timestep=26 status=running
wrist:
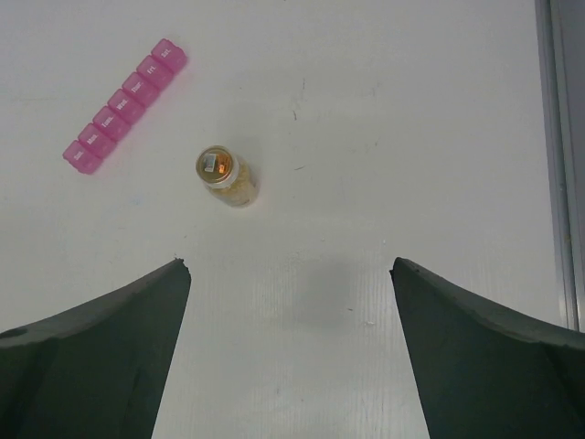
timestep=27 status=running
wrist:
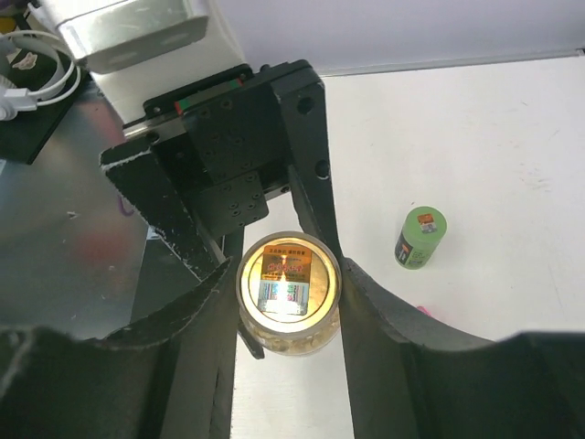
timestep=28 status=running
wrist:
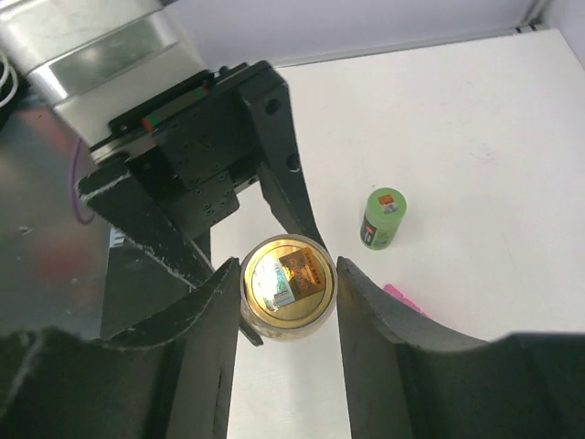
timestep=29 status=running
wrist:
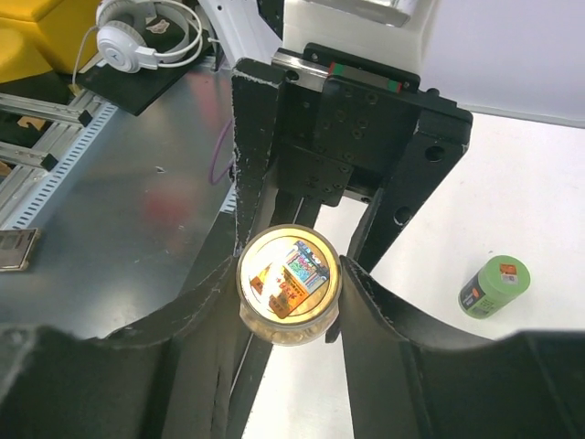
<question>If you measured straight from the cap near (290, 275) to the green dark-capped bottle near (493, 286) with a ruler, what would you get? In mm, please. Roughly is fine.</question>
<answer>roughly 364 millimetres</answer>
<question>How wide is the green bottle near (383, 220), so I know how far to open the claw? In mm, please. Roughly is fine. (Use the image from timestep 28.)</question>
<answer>roughly 46 millimetres</answer>
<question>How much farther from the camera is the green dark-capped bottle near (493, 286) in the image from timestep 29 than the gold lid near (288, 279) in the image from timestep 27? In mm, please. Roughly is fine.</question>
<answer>271 millimetres</answer>
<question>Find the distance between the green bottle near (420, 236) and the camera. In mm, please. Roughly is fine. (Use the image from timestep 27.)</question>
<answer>roughly 430 millimetres</answer>
